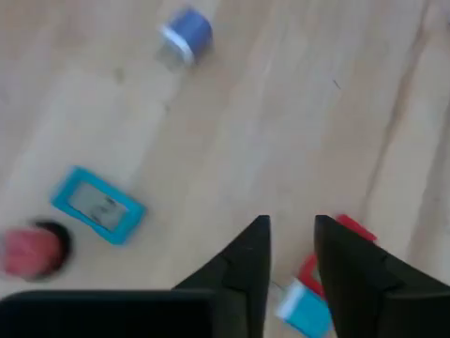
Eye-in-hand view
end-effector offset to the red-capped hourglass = Left 6.7 inches, down 2.6 inches, forward 3.1 inches.
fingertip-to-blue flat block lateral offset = Left 5.4 inches.
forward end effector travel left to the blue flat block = 4.4 inches.
